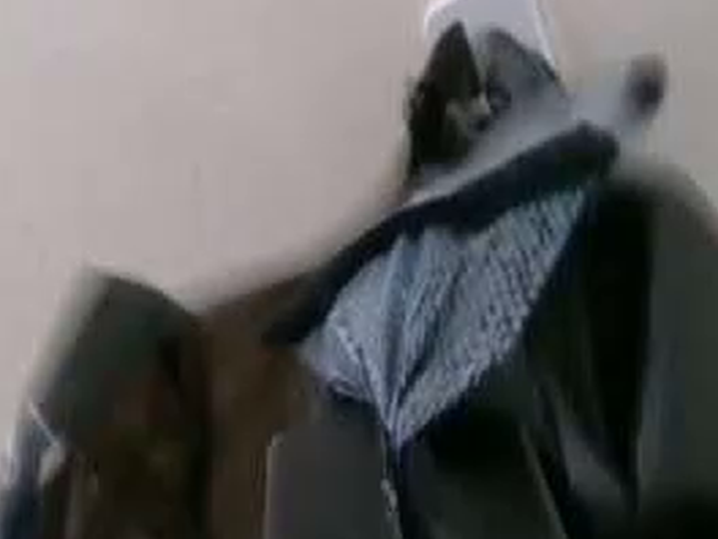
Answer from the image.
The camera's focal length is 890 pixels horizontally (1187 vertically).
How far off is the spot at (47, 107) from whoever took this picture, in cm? 50.4 cm
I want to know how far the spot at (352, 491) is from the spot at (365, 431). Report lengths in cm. 1.0 cm
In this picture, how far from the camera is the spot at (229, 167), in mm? 467 mm
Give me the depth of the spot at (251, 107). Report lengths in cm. 45.5 cm
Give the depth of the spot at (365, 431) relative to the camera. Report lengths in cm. 11.7 cm
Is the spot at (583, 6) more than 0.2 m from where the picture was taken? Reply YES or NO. YES
